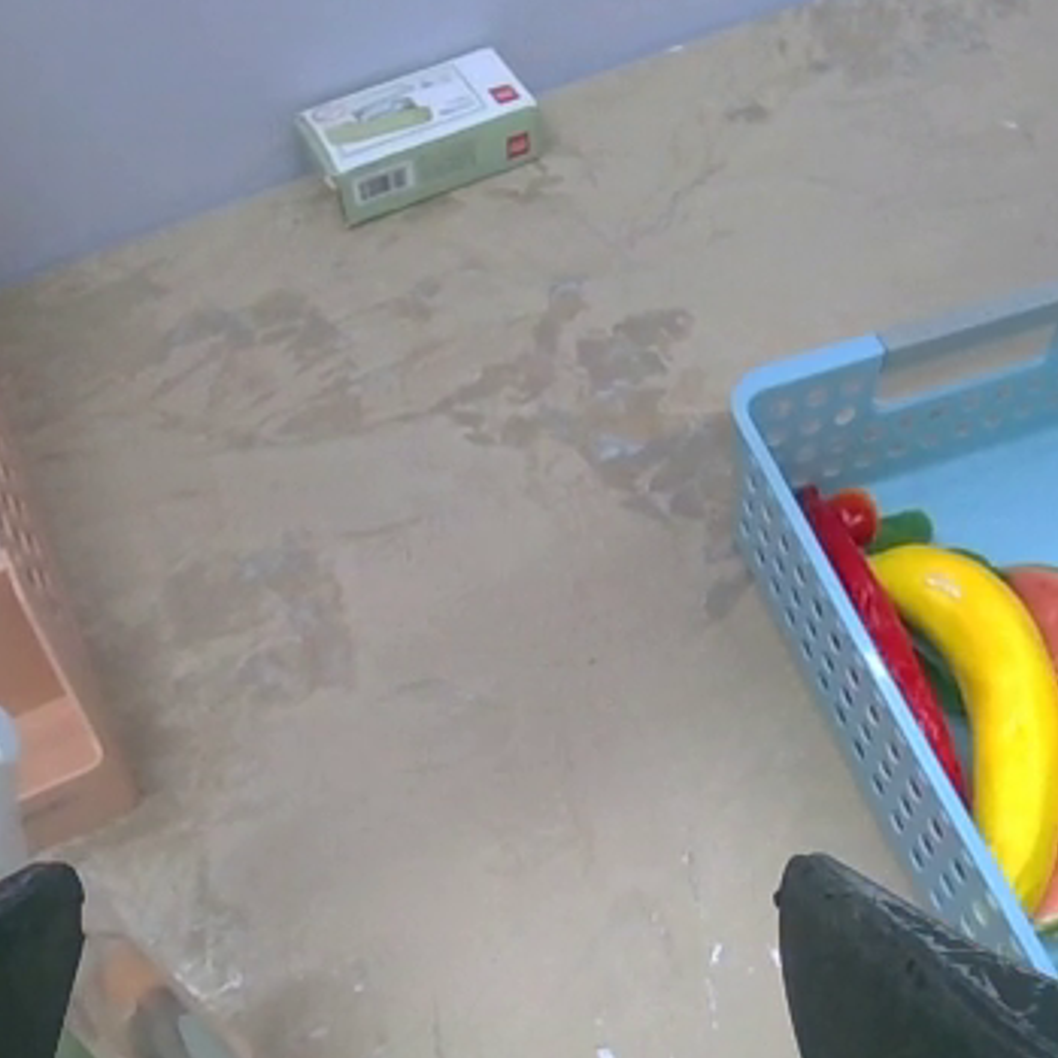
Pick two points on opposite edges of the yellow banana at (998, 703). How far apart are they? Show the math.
Real span ≈ 11.8 cm
Edges: (934, 547), (1057, 847)
Apparent span = √((1057 − 934)² + (847 − 547)²) = 324 px
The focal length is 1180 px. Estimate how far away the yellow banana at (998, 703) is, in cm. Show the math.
Distance = focal length × real span / apparent span = 1180 × 11.8 / 324 = 43.0 cm
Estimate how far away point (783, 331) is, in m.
0.56
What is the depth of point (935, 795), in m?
0.36
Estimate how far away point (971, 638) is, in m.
0.42
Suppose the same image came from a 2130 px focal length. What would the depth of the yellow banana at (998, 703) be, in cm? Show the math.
Distance = focal length × real span / apparent span = 2130 × 11.8 / 324 = 77.6 cm
